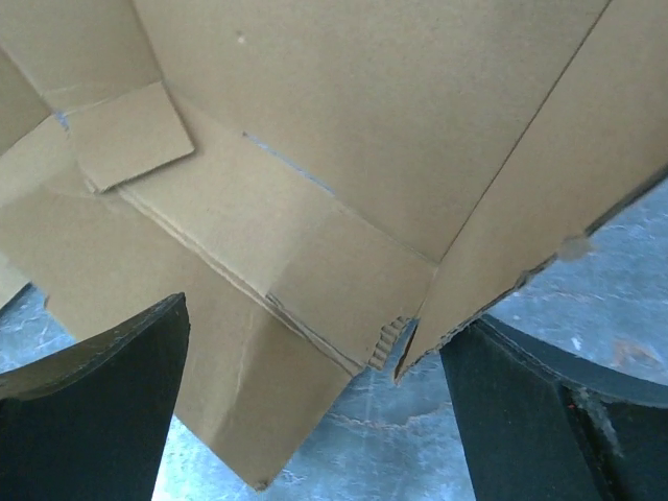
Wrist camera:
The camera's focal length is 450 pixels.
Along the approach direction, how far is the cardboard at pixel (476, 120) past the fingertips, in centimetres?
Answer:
Still 2.8 centimetres.
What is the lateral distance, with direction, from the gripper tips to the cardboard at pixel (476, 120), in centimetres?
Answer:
4.7 centimetres to the right or so.
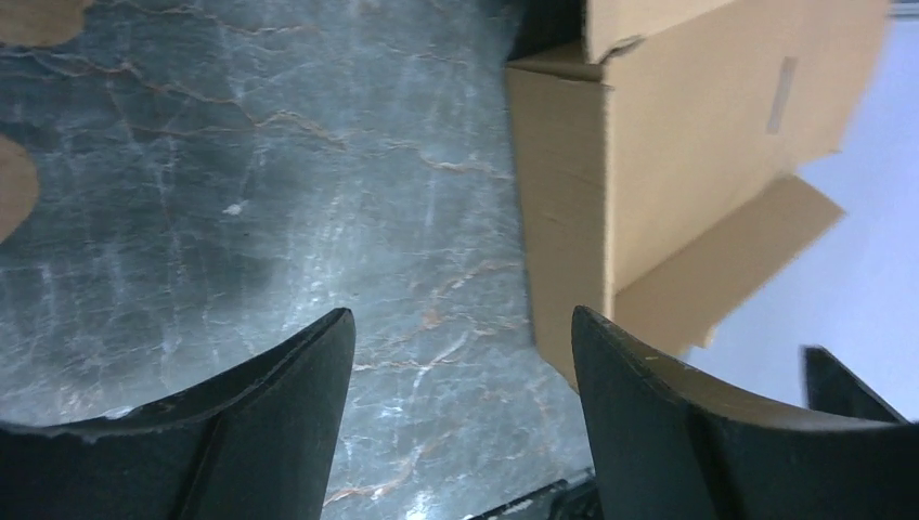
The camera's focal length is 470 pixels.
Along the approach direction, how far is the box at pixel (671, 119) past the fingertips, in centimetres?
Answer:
Still 16.9 centimetres.
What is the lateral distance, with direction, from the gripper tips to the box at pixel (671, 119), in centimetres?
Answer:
12.9 centimetres to the right or so.
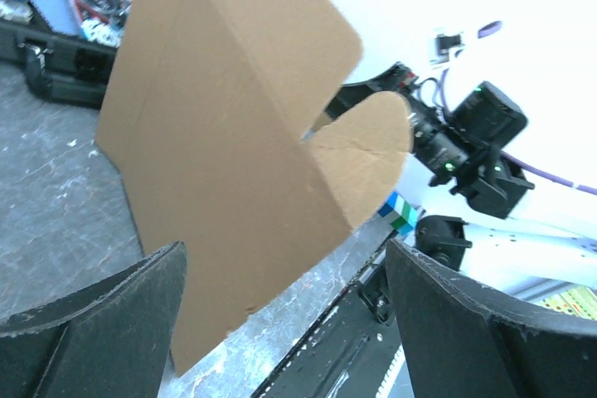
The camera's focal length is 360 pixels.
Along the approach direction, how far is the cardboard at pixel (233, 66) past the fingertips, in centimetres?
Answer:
Still 13.9 centimetres.
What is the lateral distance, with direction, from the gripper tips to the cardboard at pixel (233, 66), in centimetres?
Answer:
3.4 centimetres to the left or so.
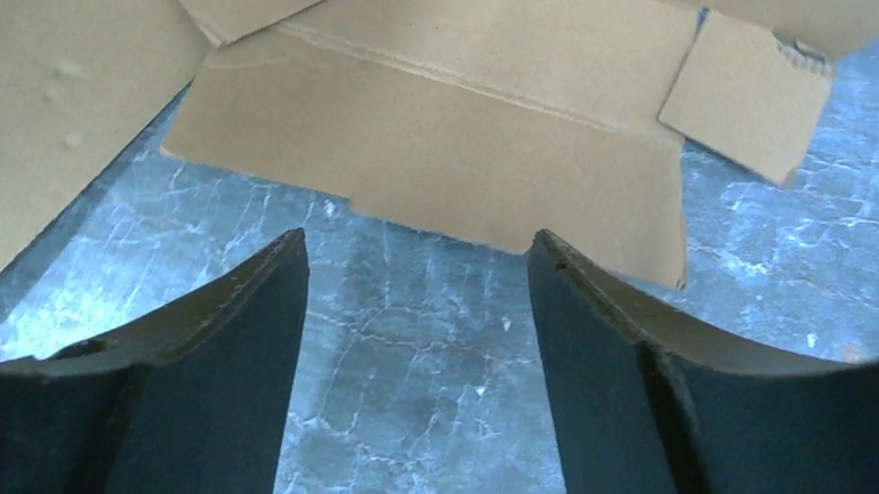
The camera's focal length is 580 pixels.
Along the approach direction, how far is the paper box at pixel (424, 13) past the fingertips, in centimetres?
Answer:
Still 10.2 centimetres.
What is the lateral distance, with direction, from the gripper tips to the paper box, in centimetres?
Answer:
0.2 centimetres to the right or so.
